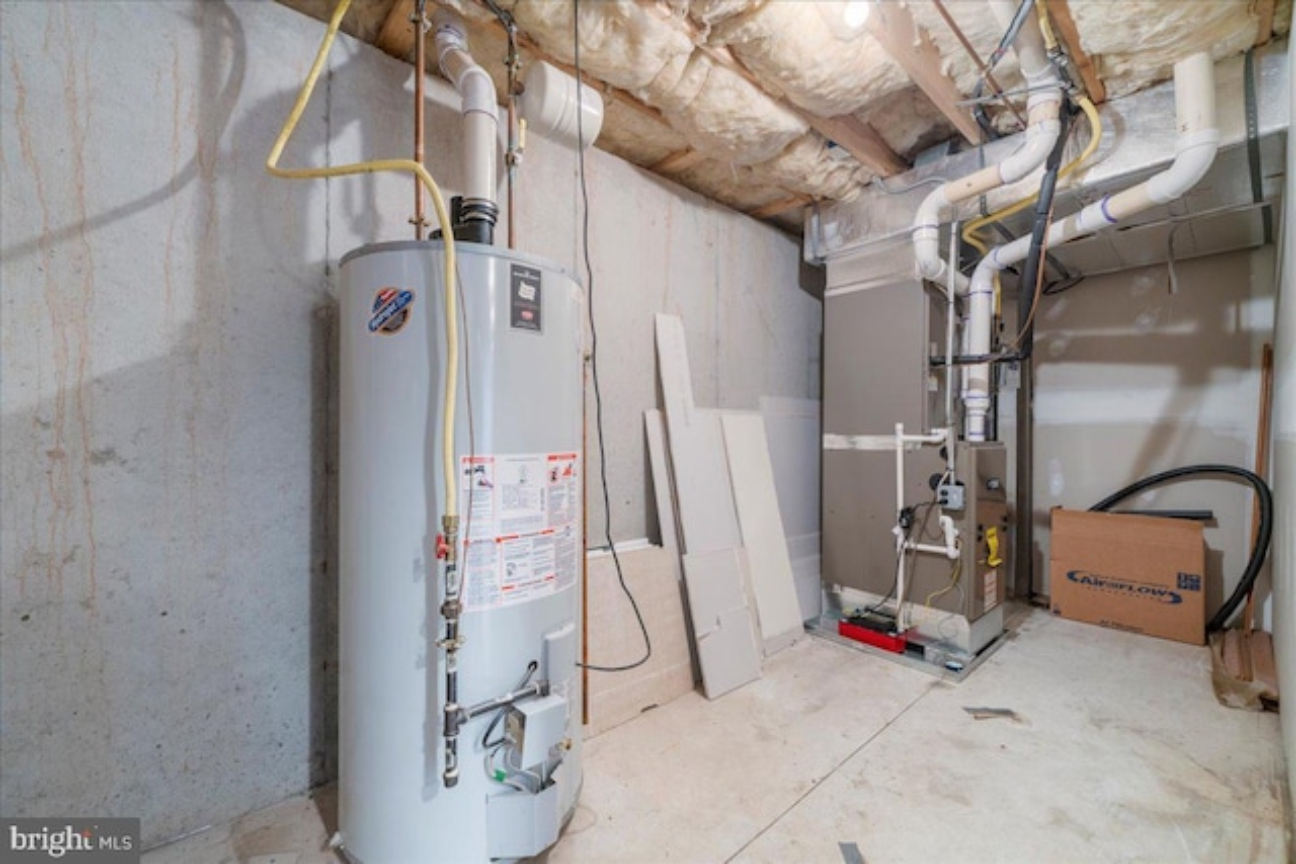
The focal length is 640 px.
Question: Work out how far the cardboard box is from the camera's viewpoint. Roughly is fine. Answer in a sentence.
Answer: The estimated depth of the cardboard box from the camera is 7 feet.

Question: Between the copper pipe near (x=513, y=168) and the black hose near (x=1260, y=535), how far is it? Roughly is fine. Answer in a sentence.
Answer: The copper pipe near (x=513, y=168) lies at a distance from the black hose near (x=1260, y=535) of about 9 feet.

Question: Given the copper pipe near (x=513, y=168) and the drywall sheet leaning on wall near (x=762, y=531), return the one farther from the camera. Answer in a sentence.
Answer: Ranking the copper pipe near (x=513, y=168) and the drywall sheet leaning on wall near (x=762, y=531) by depth, the farther comes out as the drywall sheet leaning on wall.

